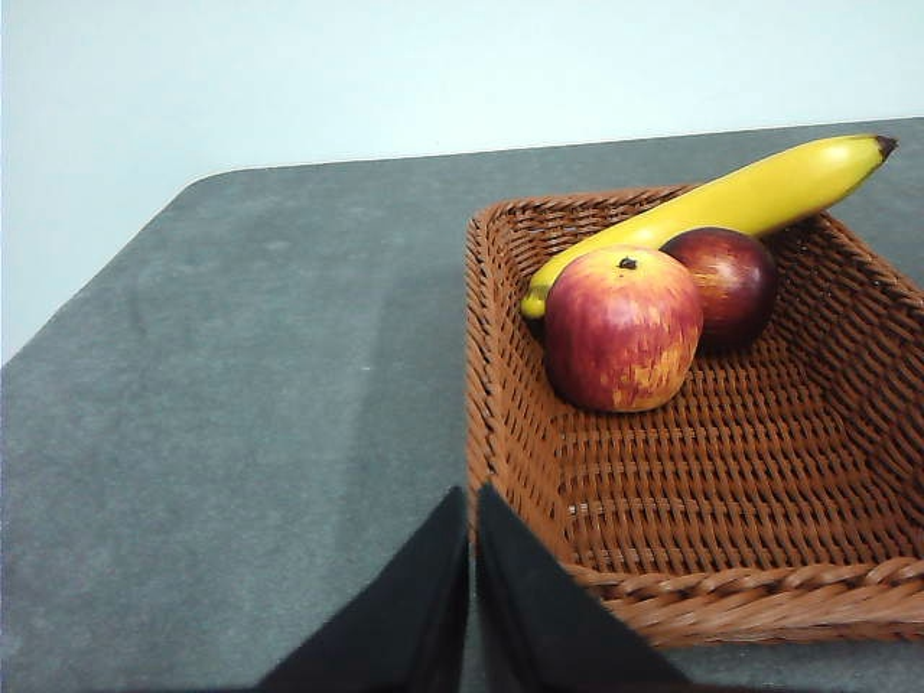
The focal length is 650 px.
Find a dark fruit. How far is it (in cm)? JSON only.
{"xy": [721, 282], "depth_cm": 31.1}
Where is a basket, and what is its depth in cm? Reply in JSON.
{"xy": [810, 605], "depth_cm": 16.9}
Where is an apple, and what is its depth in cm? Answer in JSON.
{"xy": [622, 329], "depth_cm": 27.3}
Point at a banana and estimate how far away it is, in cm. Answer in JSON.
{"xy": [721, 202], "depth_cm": 35.3}
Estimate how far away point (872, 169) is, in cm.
32.9
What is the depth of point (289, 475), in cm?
30.0
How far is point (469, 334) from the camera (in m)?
0.282
